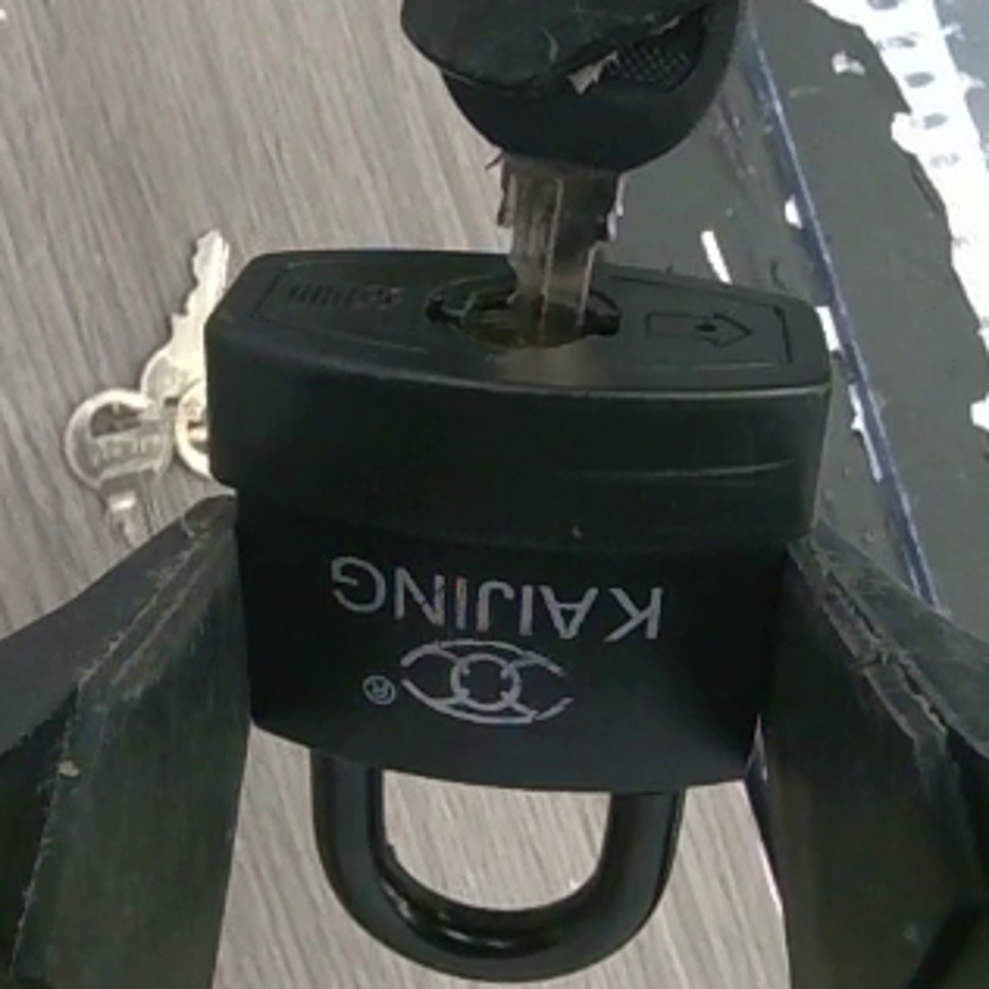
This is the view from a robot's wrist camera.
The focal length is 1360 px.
Q1. Does the black padlock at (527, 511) measure less than 0.023 m in width? (Y/N)
A1. N.

Q2. Work out the camera-relative left/right, up/down and forward/back move that takes the black padlock at (527, 511) to the spot where the thin silver key at (564, 198) is. Report lengths in metres. Count right and up and forward as positive.
A2. [+0.003, +0.028, +0.002]

